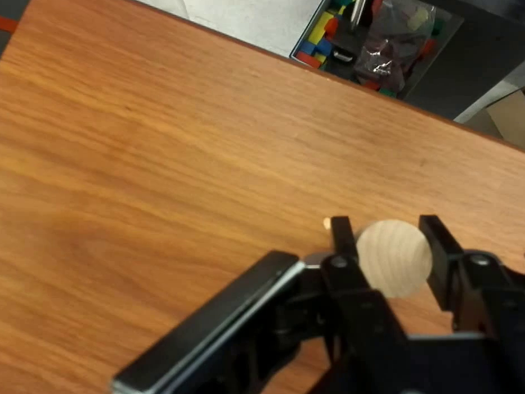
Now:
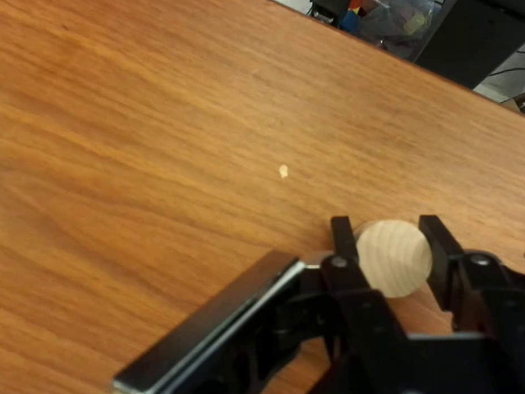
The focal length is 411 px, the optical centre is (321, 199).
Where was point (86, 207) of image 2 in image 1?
[161, 268]
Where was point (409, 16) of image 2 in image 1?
[412, 13]
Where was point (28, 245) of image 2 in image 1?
[116, 304]
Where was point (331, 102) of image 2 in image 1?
[365, 158]
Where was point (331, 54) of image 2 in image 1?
[362, 114]
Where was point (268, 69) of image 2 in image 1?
[308, 132]
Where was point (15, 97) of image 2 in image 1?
[92, 174]
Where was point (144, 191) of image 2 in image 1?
[209, 250]
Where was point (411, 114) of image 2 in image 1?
[437, 163]
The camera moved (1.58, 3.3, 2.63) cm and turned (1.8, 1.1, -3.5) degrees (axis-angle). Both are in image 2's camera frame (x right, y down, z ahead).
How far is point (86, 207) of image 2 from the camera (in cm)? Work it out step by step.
Match in image 1: (161, 268)
Lens distortion: small
With the camera's turn undone = (161, 268) rotated by (-1.8, -1.1, 3.5) degrees = (147, 272)
Parallax in y = 272 − 207 = 65 px
Pixels from centre = 272 − 199 = 73 px
Depth = (focal length × move down − pixels from centre × move ahead) / parallax = (411 × 3.3 − 73 × 2.63) / 65 = (1356.3 − 191.99) / 65 = 1164.31 / 65 = 17.9 cm
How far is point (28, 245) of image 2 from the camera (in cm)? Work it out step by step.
Match in image 1: (116, 304)
Lens distortion: small
With the camera's turn undone = (116, 304) rotated by (-1.8, -1.1, 3.5) degrees = (98, 306)
Parallax in x = 98 − 28 = 70 px
Pixels from centre = 98 − 321 = -223 px
Depth = (focal length × move right − pixels from centre × move ahead) / parallax = (411 × 1.58 − (-223) × 2.63) / 70 = (649.38 − (-586.49)) / 70 = 1235.87 / 70 = 17.7 cm
